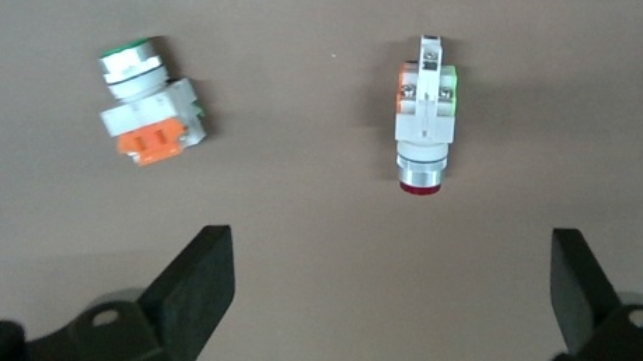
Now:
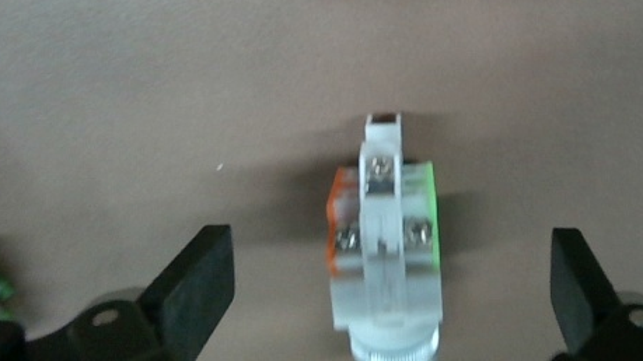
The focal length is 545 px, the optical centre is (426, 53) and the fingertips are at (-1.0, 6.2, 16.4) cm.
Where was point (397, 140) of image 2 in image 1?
[439, 48]
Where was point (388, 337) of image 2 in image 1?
[421, 152]
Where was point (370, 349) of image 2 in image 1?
[409, 159]
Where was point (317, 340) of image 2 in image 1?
[373, 167]
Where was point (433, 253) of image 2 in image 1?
[452, 105]
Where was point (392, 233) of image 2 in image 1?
[433, 91]
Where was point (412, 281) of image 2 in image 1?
[440, 118]
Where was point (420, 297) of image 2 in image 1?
[443, 128]
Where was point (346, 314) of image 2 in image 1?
[402, 133]
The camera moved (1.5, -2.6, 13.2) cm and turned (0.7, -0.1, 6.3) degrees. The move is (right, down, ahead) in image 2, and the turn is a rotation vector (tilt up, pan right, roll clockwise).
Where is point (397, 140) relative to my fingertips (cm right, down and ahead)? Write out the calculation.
Match in image 1: (439, 48)
Lens distortion: small
With the camera's turn undone = (439, 48) rotated by (-0.7, 0.1, -6.3) degrees = (440, 53)
Shift in y = 53 − 140 = -87 px
Pixels from centre = 53 − 53 = 0 px
Depth = (focal length × move down − pixels from centre × move ahead) / shift = (545 × (-2.6) − 0 × 13.2) / (-87) = (-1417 − 0) / (-87) = -1417 / (-87) = 16.3 cm
Right of the camera = (x − centre x) × depth / focal length = (397 − 426) × 16.3 / 545 = -0.9 cm
Down from the camera = (y − centre y) × depth / focal length = (140 − 53) × 16.3 / 545 = 2.6 cm
Offset = (right, down, depth) − fingertips = (-0.9, 2.6, 16.3) − (-1.0, 6.2, 16.4) = (0.1, -3.6, -0.1) cm
Between the fingers? no
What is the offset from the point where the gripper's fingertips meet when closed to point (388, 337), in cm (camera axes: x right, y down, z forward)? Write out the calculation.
Match in image 1: (421, 152)
Lens distortion: small
With the camera's turn undone = (421, 152) rotated by (-0.7, 0.1, -6.3) degrees = (433, 159)
Shift in y = 159 − 337 = -178 px
Pixels from centre = 159 − 53 = 106 px
Depth = (focal length × move down − pixels from centre × move ahead) / shift = (545 × (-2.6) − 106 × 13.2) / (-178) = (-1417 − 1399.2) / (-178) = -2816.2 / (-178) = 15.8 cm
Right of the camera = (x − centre x) × depth / focal length = (388 − 426) × 15.8 / 545 = -1.1 cm
Down from the camera = (y − centre y) × depth / focal length = (337 − 53) × 15.8 / 545 = 8.2 cm
Offset = (right, down, depth) − fingertips = (-1.1, 8.2, 15.8) − (-1.0, 6.2, 16.4) = (-0.1, 2.0, -0.6) cm
Between the fingers? no
